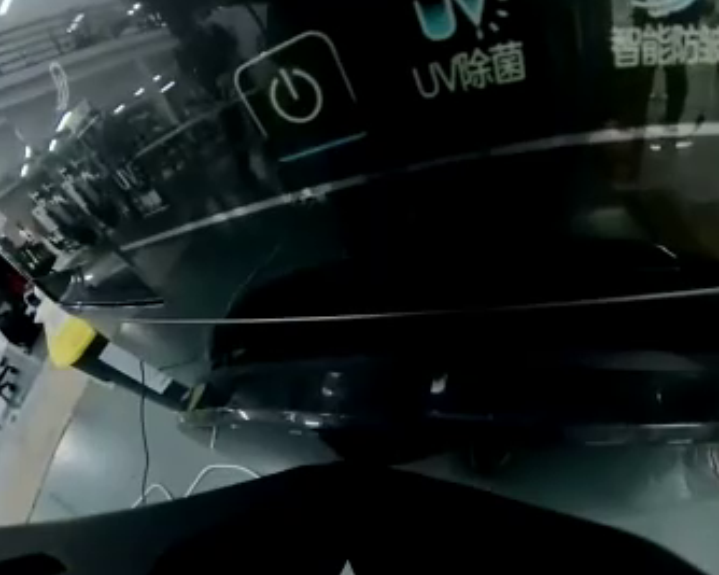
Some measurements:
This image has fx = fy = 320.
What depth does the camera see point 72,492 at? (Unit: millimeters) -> about 1010 mm
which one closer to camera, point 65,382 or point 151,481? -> point 151,481
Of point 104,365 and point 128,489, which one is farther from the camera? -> point 128,489
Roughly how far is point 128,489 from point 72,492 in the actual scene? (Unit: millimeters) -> about 475 mm
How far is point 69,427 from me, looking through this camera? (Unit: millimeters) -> about 1292 mm
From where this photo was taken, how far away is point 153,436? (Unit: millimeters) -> about 1042 mm
